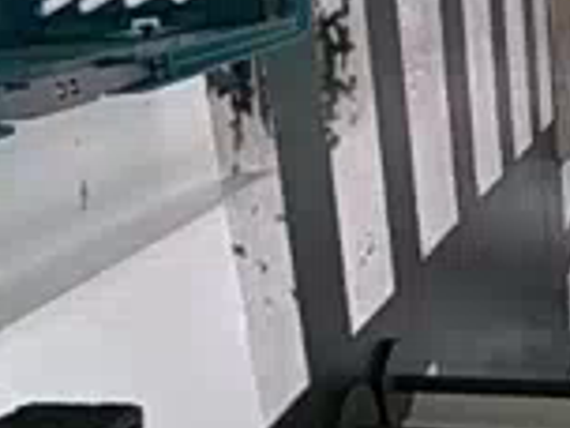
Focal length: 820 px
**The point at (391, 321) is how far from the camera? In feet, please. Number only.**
10

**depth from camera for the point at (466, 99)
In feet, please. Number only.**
13

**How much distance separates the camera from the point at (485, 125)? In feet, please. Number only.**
14

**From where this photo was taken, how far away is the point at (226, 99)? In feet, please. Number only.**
7

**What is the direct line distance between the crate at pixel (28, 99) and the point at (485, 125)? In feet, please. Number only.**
14

